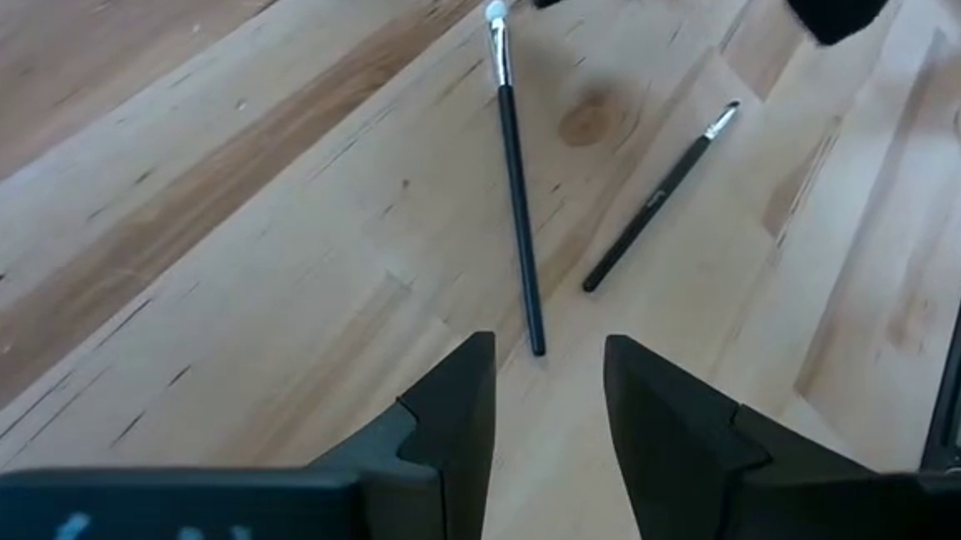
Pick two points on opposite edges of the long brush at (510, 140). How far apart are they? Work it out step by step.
Real size ≈ 14.6 cm
Edge pixels: (495, 0), (534, 354)
Size in the image = √((534 − 495)² + (354 − 0)²) = 356 px
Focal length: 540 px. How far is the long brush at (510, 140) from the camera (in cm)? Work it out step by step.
Distance from the camera = focal length × real size / size in the image = 540 × 14.6 / 356 = 22.1 cm
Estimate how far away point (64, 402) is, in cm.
13.8
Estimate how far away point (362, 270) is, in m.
0.178
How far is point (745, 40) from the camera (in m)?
0.290
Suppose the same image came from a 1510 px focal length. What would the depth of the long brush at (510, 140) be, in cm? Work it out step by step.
Distance from the camera = focal length × real size / size in the image = 1510 × 14.6 / 356 = 61.9 cm
